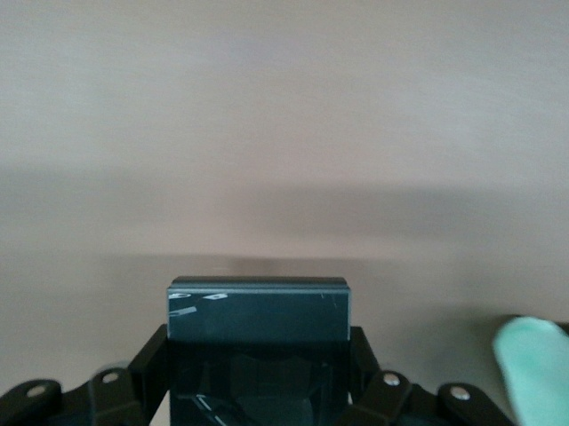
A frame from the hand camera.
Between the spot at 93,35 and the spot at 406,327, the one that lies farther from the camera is the spot at 406,327.
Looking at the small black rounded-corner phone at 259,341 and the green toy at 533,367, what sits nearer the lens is the small black rounded-corner phone.
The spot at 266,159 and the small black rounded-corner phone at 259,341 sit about 0.10 m from each other.
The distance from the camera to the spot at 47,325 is 0.21 m.
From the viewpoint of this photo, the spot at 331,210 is 0.21 m away.
